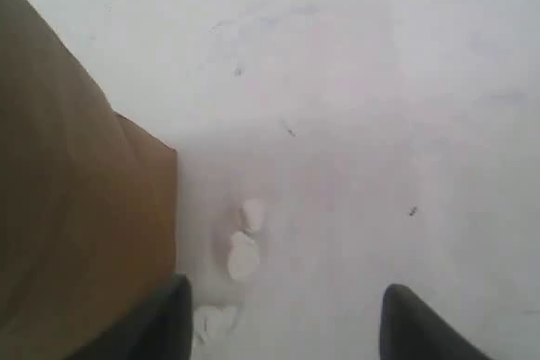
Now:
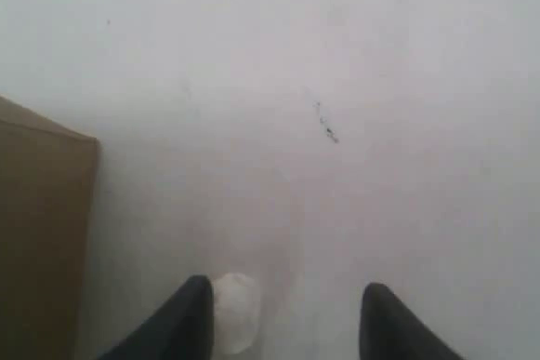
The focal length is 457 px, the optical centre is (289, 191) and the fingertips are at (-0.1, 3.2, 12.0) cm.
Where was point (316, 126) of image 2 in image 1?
[283, 129]
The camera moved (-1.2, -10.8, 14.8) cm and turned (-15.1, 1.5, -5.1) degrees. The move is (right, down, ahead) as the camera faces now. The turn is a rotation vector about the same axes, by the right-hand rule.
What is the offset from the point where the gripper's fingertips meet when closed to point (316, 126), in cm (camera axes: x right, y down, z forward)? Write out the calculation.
Same point in image 1: (283, 129)
Lens distortion: small
With the camera's turn undone = (283, 129) rotated by (15.1, -1.5, 5.1) degrees = (282, -2)
Shift in y = -2 − 126 = -128 px
Pixels from centre = -2 − 191 = -193 px
Depth = (focal length × move down − pixels from centre × move ahead) ÷ shift = (457 × (-10.8) − (-193) × 14.8) ÷ (-128) = (-4935.6 − (-2856.4)) ÷ (-128) = -2079.2 ÷ (-128) = 16.2 cm
Right of the camera = (x − centre x) × depth ÷ focal length = (316 − 289) × 16.2 ÷ 457 = 1.0 cm
Down from the camera = (y − centre y) × depth ÷ focal length = (126 − 191) × 16.2 ÷ 457 = -2.3 cm
From the fingertips = (right, down, depth) − fingertips = (1.0, -2.3, 16.2) − (-0.1, 3.2, 12.0) = (1.1, -5.5, 4.2) cm
Between the fingers? no
